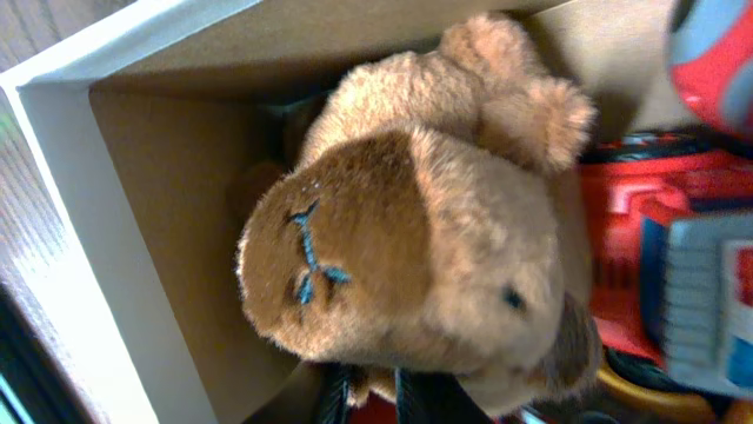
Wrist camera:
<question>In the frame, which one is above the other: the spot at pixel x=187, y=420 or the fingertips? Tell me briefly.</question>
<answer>The fingertips appear above the spot at pixel x=187, y=420 in the frame.</answer>
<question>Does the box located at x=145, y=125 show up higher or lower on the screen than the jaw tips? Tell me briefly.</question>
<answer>The box located at x=145, y=125 is higher in the photo.</answer>
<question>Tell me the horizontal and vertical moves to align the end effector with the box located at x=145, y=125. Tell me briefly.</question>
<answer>I'd say 1.9 in to the left and 2.1 in up.</answer>
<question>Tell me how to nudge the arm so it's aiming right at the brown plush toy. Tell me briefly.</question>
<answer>Adjust 0.2 in to the right and 1.3 in up.</answer>
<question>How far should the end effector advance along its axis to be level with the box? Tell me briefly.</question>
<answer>Roughly 0.4 in.</answer>
